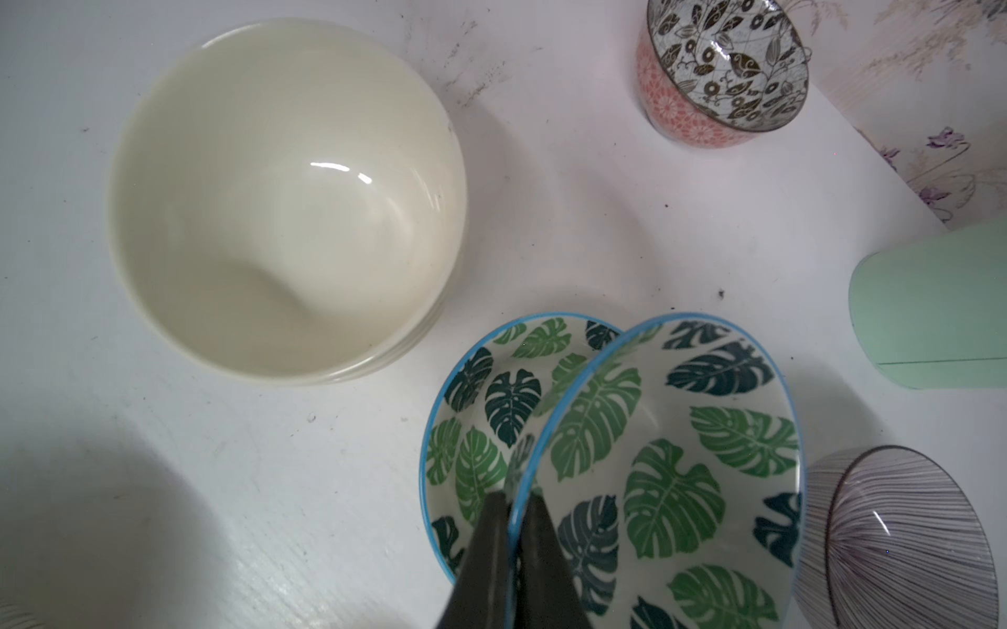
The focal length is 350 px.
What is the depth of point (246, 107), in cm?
13.3
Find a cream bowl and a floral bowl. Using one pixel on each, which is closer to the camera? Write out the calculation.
Cream bowl: pixel (288, 202), depth ≈ 16.7 cm
Floral bowl: pixel (721, 53), depth ≈ 26.9 cm
Compare the depths: 16.7 < 26.9
Closer: cream bowl
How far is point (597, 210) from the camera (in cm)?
24.2
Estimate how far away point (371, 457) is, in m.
0.182
